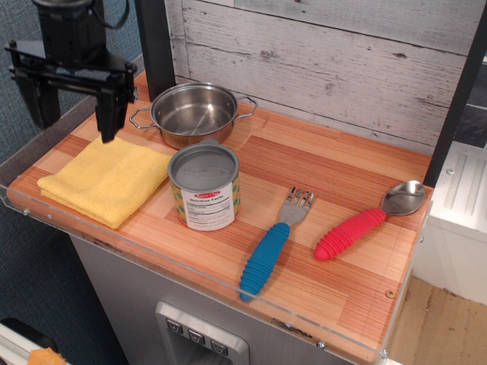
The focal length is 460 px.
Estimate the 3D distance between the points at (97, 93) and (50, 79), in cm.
4.3
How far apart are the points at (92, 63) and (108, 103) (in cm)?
3.0
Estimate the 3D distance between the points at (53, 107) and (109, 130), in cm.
6.1
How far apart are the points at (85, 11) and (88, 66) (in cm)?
3.8
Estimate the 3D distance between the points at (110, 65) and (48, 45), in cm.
4.5
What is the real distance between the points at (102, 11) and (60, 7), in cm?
5.1
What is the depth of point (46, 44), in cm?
33.1
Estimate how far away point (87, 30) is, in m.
0.334
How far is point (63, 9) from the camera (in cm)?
30.5
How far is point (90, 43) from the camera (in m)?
0.344
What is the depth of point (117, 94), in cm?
34.9
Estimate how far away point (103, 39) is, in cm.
36.3
